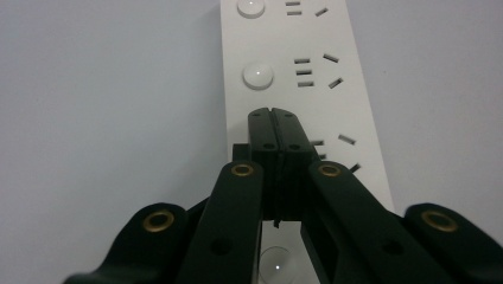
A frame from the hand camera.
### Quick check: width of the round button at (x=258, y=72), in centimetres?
1.4 cm.

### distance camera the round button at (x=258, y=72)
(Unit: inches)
4.8 in.

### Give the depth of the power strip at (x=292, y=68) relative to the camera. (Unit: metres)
0.126 m.

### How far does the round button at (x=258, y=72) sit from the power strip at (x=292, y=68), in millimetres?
17 mm.

